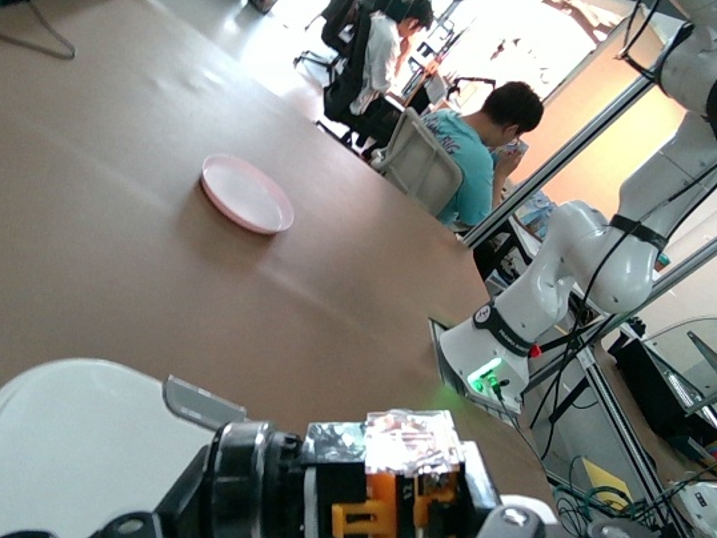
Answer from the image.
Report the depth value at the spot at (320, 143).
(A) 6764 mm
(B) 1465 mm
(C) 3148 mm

B

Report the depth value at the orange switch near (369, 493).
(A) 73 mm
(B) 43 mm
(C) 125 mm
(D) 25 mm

C

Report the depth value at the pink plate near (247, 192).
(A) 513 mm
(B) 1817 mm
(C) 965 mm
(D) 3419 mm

C

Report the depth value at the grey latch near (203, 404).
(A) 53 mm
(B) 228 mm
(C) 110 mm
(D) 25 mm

B

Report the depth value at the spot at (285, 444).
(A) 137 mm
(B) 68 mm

A

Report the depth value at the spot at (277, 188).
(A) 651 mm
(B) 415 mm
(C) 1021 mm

C

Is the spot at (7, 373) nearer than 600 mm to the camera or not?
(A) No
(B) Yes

B

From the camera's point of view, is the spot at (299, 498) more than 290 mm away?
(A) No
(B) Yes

A

